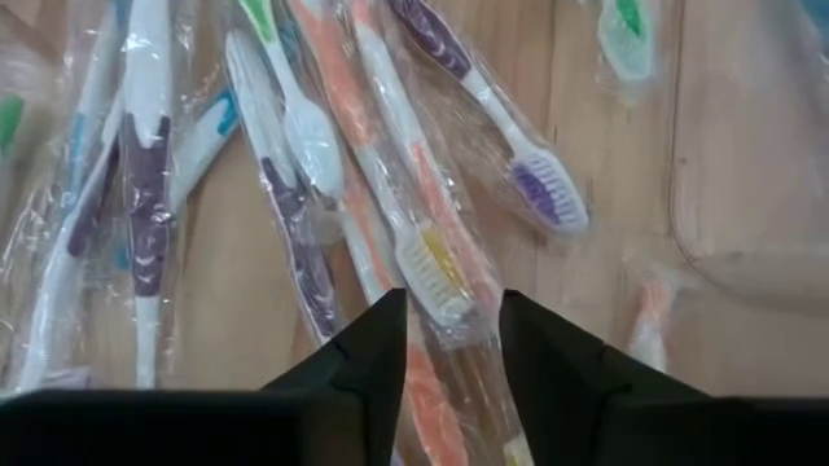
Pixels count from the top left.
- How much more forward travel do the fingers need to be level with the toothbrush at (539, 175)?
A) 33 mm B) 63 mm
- A
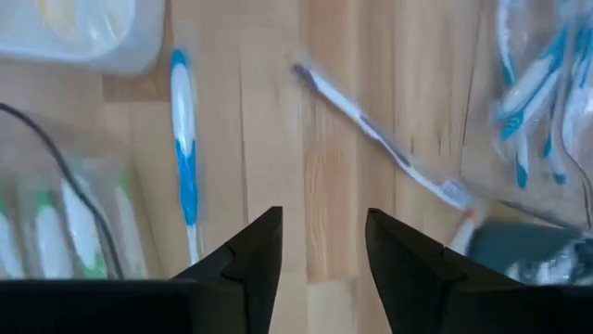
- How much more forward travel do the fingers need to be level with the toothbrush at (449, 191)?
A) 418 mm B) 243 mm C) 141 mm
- C
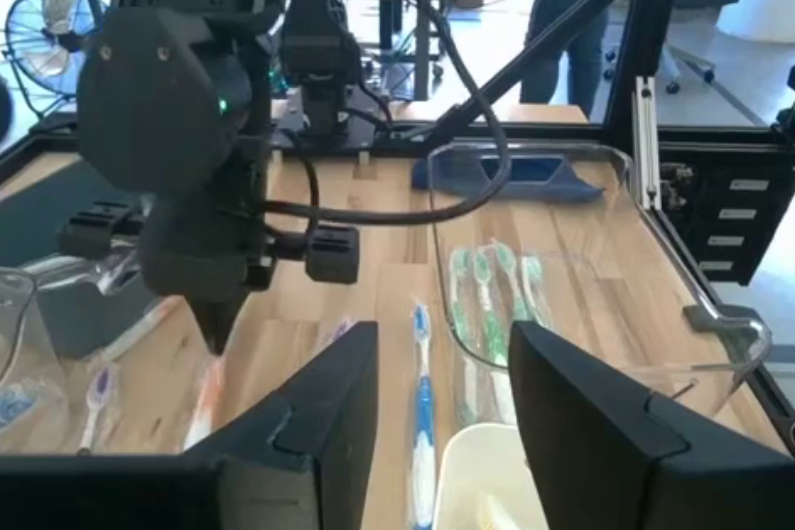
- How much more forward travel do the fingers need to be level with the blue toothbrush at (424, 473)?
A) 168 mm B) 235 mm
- A
